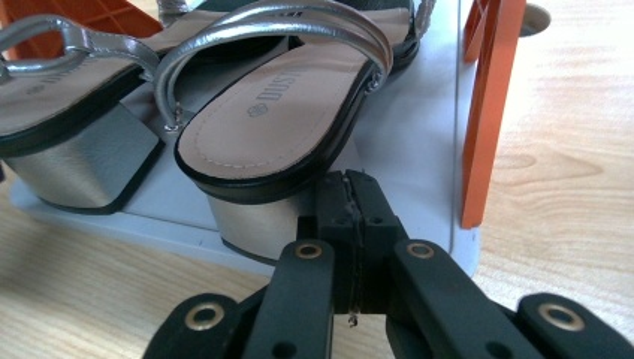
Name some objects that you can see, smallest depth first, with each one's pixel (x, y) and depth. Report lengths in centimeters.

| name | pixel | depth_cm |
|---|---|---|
| silver heeled sandal | [257, 151] | 10.0 |
| silver heeled sandal | [66, 132] | 13.0 |
| orange and white shoe rack | [429, 136] | 15.8 |

